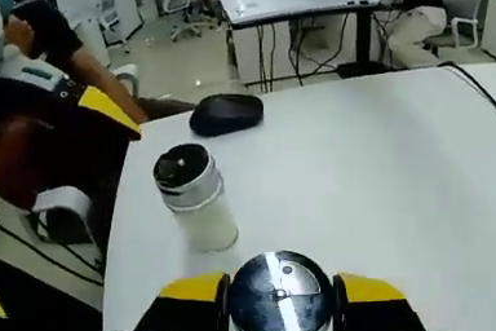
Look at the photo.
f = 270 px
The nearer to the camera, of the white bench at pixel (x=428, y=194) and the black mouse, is the white bench.
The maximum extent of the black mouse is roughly 4 in.
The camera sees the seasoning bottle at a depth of 4 in.
